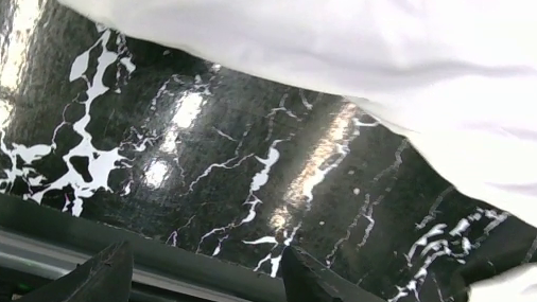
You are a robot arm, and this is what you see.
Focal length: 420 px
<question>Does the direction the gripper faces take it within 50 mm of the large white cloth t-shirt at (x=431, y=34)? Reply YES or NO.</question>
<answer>NO</answer>
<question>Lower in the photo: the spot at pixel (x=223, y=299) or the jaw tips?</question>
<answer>the spot at pixel (x=223, y=299)</answer>
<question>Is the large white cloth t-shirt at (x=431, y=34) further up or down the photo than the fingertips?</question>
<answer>up</answer>
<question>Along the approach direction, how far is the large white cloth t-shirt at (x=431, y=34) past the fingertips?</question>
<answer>118 mm</answer>
